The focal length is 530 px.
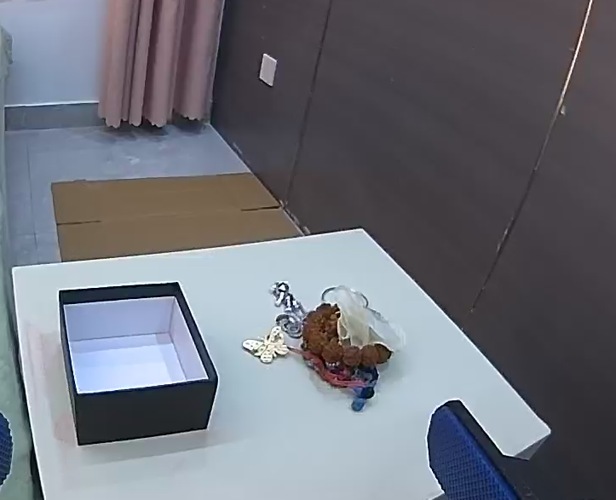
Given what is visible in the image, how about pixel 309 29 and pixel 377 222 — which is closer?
pixel 377 222

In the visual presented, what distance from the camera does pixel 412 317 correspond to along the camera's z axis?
0.578m

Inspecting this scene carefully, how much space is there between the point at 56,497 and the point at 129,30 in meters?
1.657

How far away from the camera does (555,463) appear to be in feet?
2.699

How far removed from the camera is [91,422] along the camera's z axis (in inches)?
13.09

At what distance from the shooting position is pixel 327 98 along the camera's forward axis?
1374 millimetres

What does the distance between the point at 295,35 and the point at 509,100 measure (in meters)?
0.799

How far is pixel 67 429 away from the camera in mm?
351

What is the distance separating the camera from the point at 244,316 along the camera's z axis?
51.7 centimetres

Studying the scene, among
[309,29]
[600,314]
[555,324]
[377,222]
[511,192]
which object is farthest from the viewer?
[309,29]

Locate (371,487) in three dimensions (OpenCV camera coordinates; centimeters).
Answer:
(5.5, 18.4, 38.0)

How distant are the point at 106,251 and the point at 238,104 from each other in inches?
32.97

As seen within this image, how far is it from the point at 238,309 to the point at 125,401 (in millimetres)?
201

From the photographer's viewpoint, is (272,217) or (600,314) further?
(272,217)

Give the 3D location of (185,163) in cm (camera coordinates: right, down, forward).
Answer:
(-42.0, -30.1, 176.5)

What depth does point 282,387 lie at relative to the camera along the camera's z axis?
0.451m

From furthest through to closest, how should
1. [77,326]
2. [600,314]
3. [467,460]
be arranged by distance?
[600,314]
[77,326]
[467,460]

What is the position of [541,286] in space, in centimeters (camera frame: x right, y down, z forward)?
(41.6, 6.1, 86.1)

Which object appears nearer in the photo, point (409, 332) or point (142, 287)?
point (142, 287)

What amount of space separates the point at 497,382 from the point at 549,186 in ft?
1.499

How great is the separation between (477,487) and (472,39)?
0.998 m

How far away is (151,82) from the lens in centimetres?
177.6

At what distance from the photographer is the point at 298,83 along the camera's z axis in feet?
4.898
